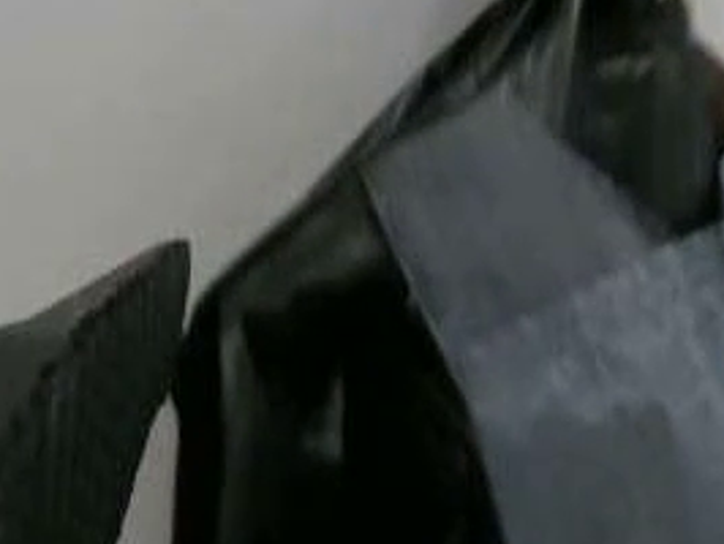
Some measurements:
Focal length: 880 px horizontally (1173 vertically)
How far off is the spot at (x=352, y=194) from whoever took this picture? About 0.265 m.
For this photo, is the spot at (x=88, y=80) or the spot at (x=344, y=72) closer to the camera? The spot at (x=88, y=80).
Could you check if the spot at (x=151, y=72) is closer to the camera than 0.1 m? No.
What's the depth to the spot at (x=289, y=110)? About 0.287 m.
